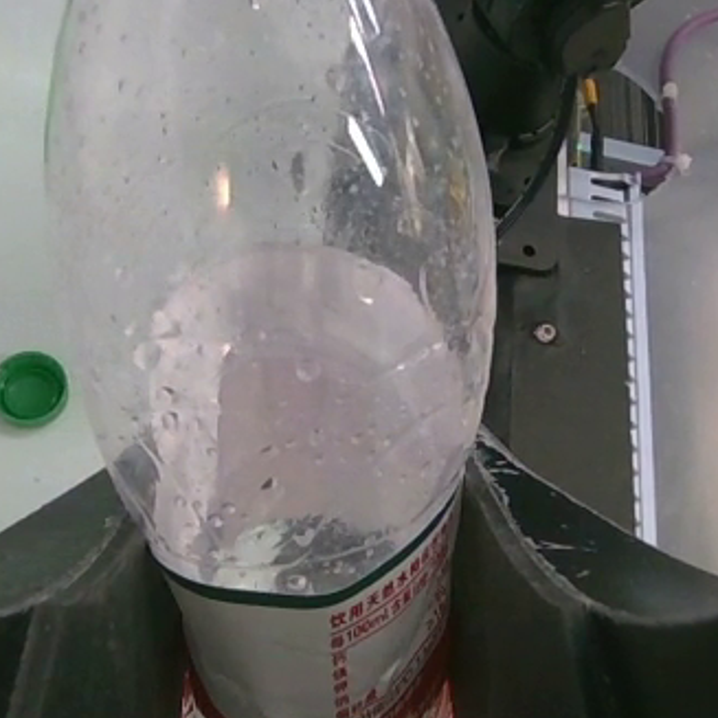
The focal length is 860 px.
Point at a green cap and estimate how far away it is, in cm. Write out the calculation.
Pixel: (27, 383)
Edge pixels: (28, 352), (28, 427)
Span in the image = 427 − 352 = 75 px
True span ≈ 3.1 cm
Depth = focal length × true span / span in the image = 860 × 3.1 / 75 = 35.5 cm
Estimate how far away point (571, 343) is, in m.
0.41
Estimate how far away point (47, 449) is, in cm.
35.1
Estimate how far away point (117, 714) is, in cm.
9.0
